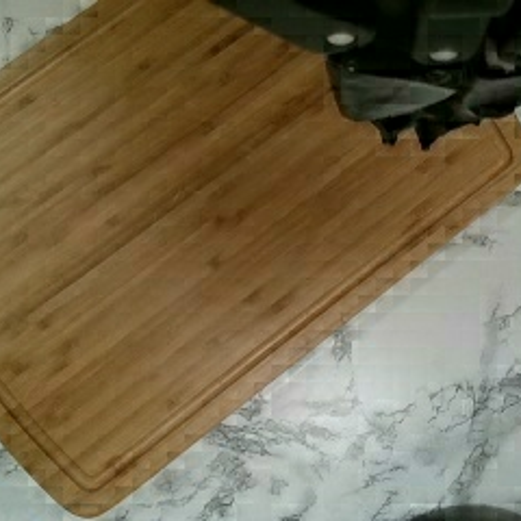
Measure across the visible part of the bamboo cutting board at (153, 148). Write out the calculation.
Physical size ~ 29.5 cm
Edges: (59, 29), (311, 347)
Apparent size = sqrt((311 - 59)**2 + (347 - 29)**2) = 406 px
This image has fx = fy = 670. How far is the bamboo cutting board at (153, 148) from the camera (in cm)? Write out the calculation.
Distance = focal length * physical size / apparent size = 670 * 29.5 / 406 = 48.7 cm
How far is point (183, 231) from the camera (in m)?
0.46
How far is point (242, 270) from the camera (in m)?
0.46
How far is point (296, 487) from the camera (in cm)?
44.3
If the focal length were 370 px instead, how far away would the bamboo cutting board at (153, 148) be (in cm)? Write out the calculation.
Distance = focal length * physical size / apparent size = 370 * 29.5 / 406 = 26.9 cm
